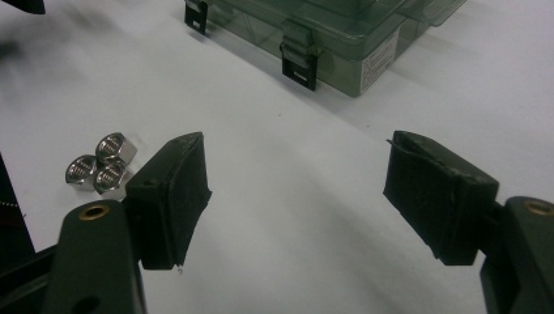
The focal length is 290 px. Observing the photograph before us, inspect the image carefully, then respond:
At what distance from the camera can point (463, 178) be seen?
0.226ft

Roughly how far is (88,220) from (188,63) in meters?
0.191

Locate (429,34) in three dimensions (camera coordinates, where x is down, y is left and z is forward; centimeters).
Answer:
(-8.4, -10.5, 19.5)

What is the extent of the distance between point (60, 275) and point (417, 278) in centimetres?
12.3

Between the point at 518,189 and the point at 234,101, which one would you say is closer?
the point at 518,189

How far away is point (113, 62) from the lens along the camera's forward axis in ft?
0.840

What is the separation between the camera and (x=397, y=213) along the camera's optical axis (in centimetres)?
13.4

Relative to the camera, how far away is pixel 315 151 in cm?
16.2

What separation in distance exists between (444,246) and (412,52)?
0.155 metres

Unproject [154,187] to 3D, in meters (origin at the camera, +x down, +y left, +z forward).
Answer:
(0.007, 0.029, 0.067)

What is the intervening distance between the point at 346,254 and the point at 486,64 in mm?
145

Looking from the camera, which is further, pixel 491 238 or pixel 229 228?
pixel 229 228

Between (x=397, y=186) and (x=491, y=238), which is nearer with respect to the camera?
(x=491, y=238)

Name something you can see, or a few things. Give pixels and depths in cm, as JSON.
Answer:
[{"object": "box", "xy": [340, 33], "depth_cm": 14.5}, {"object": "nuts", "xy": [101, 162], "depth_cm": 17.3}]

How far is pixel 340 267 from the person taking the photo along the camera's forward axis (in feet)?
0.418

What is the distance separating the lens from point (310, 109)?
0.588 ft

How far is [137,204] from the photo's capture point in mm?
69

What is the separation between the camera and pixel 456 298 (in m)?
0.112
